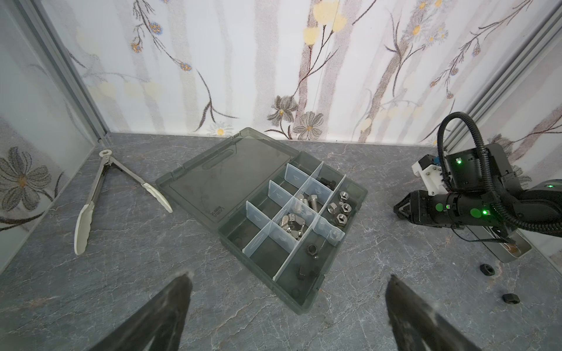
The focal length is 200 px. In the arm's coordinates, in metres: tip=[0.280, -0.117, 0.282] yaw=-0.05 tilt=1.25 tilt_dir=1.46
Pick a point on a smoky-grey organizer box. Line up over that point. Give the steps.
Smoky-grey organizer box: at (238, 187)
Spot straight below the gripper: (251, 349)
Error right in the image ≈ -0.064 m
Error up in the image ≈ 0.280 m
Image right, in the arm's axes = (cos(yaw), sin(yaw)) = (cos(-0.05), sin(-0.05)) = (0.999, -0.050)
Image up, in the arm's axes = (-sin(yaw), cos(yaw)) = (0.050, 0.999)
Move = error right × image right + error up × image up = -0.064 × (0.999, -0.050) + 0.280 × (0.050, 0.999) = (-0.050, 0.283) m
New position = tip + move = (0.280, -0.117) + (-0.050, 0.283) = (0.230, 0.166) m
Length of the move = √((-0.050)² + 0.283²) = 0.287 m
Lined up before moving (within 0.02 m)? 0.287 ≥ 0.02, so no
